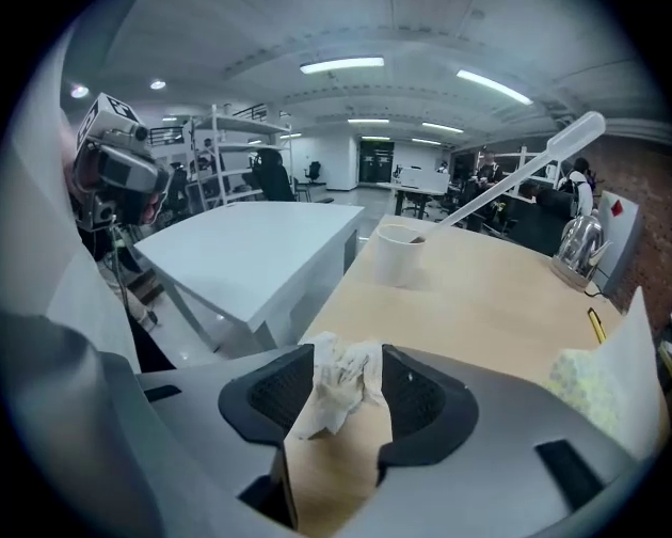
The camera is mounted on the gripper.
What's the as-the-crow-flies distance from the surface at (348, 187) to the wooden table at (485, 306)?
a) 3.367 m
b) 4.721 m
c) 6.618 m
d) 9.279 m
c)
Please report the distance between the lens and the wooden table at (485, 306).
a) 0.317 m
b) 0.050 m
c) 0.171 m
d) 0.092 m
c)
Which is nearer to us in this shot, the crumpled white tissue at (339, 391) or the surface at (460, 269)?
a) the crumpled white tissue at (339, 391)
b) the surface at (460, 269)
a)
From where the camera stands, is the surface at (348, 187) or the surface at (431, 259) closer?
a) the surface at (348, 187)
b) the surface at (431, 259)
b)
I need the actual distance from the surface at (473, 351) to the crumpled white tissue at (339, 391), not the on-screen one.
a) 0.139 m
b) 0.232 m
a)
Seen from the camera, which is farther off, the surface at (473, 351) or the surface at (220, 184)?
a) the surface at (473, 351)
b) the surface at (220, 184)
b)
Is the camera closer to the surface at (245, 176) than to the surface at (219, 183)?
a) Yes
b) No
b)
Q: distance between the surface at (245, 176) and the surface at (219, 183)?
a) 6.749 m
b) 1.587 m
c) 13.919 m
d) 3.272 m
b)
